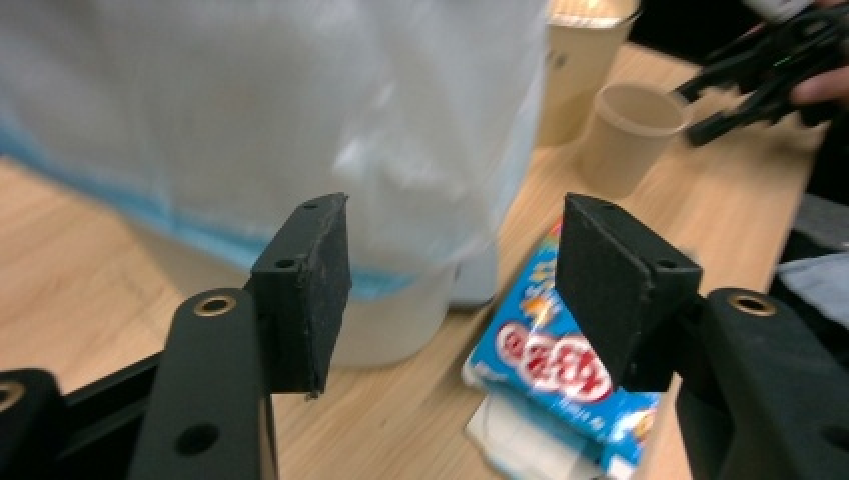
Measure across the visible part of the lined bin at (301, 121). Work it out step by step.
Actual span ≈ 16.4 cm
Edge pixels: (69, 184), (519, 184)
Apparent span = 519 − 69 = 450 px
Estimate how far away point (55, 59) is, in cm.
12.1
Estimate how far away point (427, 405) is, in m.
0.28
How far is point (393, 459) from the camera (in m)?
0.26
